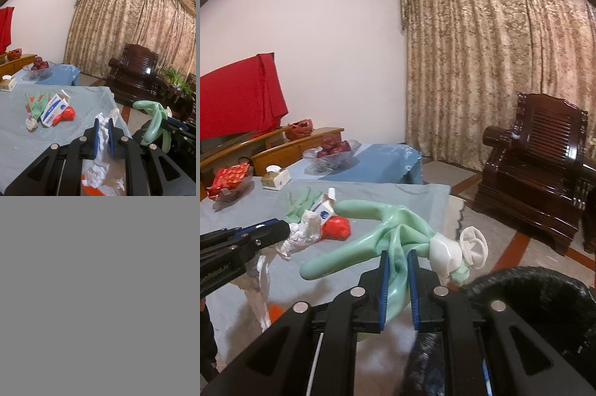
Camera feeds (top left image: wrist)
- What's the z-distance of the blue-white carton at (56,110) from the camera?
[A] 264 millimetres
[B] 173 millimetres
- A
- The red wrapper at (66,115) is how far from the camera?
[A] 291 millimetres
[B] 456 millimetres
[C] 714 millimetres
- A
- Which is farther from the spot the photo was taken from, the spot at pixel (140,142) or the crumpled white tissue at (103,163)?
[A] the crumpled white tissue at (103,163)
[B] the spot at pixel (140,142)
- B
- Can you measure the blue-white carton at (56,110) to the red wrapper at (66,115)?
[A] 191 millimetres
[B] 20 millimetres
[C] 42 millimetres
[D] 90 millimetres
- C
